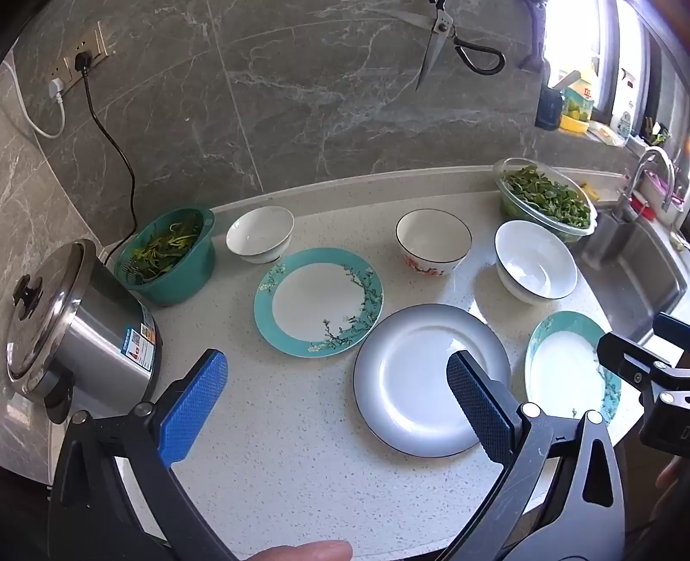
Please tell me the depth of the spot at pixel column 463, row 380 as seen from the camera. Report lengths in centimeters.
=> 9
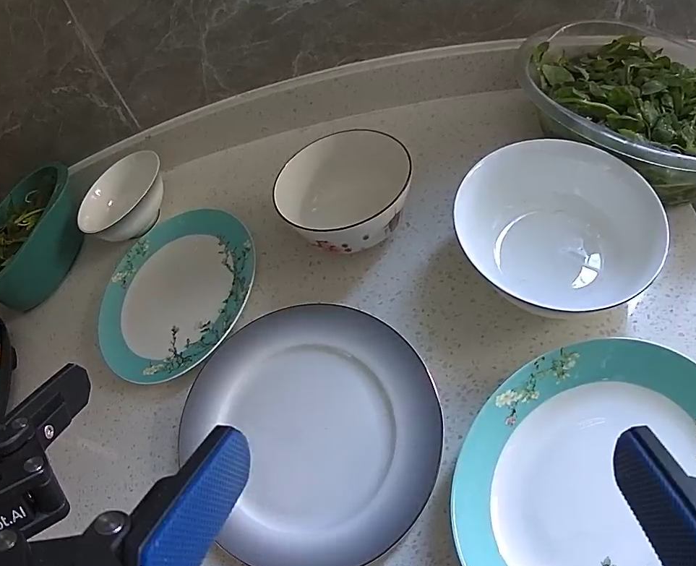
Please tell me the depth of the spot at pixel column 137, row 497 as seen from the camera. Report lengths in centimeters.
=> 31
